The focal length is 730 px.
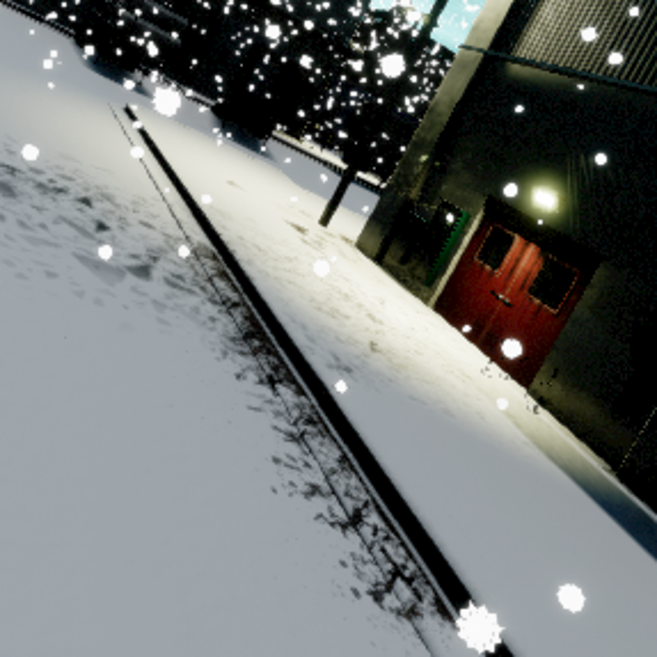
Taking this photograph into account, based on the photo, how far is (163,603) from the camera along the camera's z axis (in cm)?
405

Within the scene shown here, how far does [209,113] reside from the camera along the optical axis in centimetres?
3208

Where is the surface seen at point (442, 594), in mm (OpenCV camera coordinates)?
(777, 1742, 5417)

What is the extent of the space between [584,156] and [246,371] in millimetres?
7276

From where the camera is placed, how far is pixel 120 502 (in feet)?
15.0

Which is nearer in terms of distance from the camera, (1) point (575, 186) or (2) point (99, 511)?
(2) point (99, 511)

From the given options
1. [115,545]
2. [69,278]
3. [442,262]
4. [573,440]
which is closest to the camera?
[115,545]

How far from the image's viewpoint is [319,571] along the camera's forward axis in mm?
5027

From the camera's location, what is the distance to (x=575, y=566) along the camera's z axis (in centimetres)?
651

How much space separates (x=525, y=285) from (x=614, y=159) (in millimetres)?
2456

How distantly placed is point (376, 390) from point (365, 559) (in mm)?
2715

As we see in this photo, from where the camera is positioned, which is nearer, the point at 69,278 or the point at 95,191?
the point at 69,278

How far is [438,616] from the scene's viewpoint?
5113 millimetres

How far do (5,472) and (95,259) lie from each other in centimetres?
408

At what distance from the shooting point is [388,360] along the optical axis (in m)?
9.22

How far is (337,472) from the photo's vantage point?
622cm

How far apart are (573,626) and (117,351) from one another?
400 cm

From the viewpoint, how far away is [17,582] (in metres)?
3.68

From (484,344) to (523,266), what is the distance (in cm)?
146

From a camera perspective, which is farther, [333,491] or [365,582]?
[333,491]

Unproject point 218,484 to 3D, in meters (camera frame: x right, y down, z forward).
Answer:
(-0.75, 1.02, 5.30)

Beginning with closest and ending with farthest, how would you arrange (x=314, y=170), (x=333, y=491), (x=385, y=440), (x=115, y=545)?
(x=115, y=545)
(x=333, y=491)
(x=385, y=440)
(x=314, y=170)

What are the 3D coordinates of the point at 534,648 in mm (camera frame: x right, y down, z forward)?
(1249, 1883, 4903)
